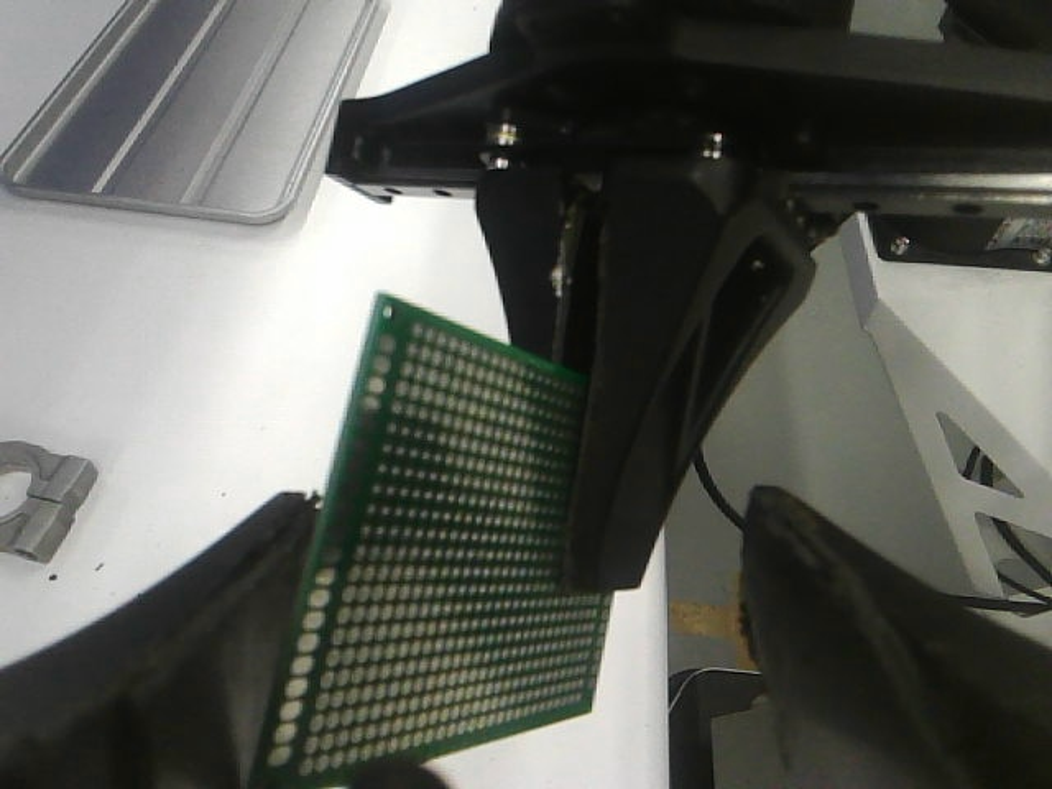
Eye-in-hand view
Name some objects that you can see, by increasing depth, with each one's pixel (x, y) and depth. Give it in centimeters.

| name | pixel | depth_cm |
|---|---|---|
| gray metal shaft clamp | [59, 485] | 29.3 |
| gray compartment tray | [211, 109] | 44.6 |

